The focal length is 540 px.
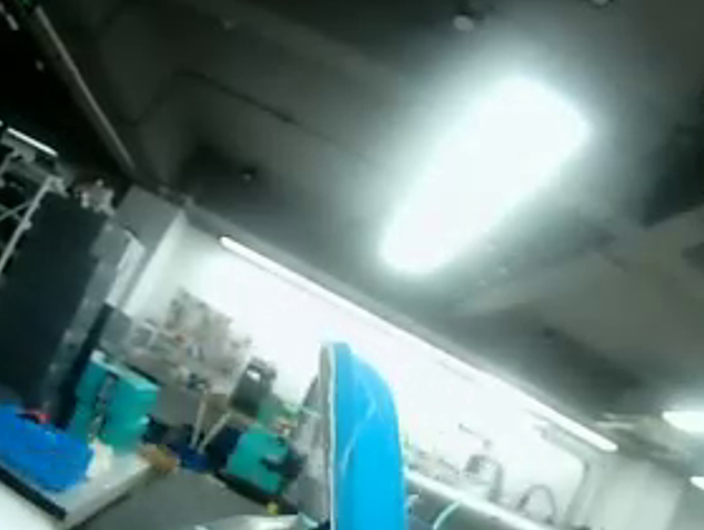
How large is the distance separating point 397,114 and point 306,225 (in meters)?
2.758

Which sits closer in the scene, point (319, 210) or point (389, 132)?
point (389, 132)

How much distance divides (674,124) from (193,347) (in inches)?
208.01

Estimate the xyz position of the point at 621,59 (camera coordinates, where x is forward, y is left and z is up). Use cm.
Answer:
(214.3, -123.6, 100.0)

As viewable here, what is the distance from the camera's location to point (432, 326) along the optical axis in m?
5.876

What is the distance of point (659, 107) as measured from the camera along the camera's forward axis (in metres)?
2.246

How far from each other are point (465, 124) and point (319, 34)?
1032mm

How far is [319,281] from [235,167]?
5.311ft

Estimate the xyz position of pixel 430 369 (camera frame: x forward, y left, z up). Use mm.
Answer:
(5868, -879, -1169)

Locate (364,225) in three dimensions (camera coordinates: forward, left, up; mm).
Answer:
(5545, -130, 407)

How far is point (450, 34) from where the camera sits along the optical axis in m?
2.618

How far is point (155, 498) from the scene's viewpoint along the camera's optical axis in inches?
62.10

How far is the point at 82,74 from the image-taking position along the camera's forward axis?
4.019 metres

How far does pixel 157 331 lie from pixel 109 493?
4722mm

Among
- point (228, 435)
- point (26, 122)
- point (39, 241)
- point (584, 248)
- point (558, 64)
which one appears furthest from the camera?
point (228, 435)

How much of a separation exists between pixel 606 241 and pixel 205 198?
452.0 cm

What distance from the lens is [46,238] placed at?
1716 mm

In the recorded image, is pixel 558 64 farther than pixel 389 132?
No

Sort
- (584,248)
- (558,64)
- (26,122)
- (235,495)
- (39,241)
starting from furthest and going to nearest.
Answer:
1. (26,122)
2. (584,248)
3. (558,64)
4. (235,495)
5. (39,241)

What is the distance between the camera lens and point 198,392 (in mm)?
5737

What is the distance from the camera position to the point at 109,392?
5.914 feet

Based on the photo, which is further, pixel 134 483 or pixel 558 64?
pixel 558 64

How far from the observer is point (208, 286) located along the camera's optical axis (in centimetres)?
616.7
